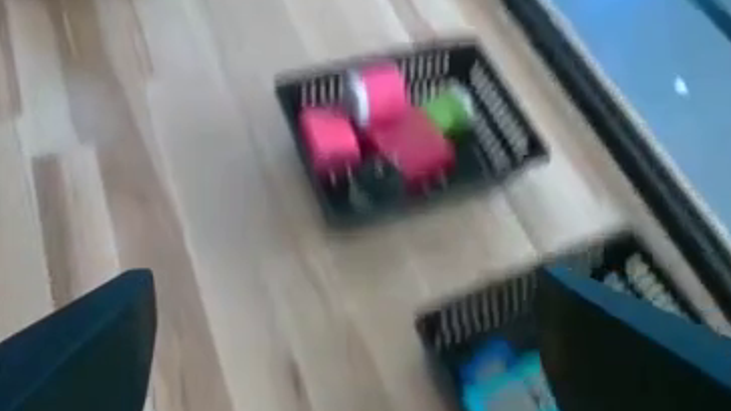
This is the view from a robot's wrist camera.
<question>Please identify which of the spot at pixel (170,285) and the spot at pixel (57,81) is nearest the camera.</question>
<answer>The spot at pixel (170,285)</answer>
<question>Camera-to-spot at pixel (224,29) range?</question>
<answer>~52.6 cm</answer>
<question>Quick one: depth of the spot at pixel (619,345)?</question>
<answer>~8.7 cm</answer>
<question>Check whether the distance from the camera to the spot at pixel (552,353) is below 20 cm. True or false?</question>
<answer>True</answer>
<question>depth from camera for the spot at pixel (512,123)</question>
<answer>~46.0 cm</answer>
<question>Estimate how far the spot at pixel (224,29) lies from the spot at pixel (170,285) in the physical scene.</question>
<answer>~23.0 cm</answer>
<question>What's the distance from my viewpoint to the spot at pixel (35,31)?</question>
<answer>~49.7 cm</answer>
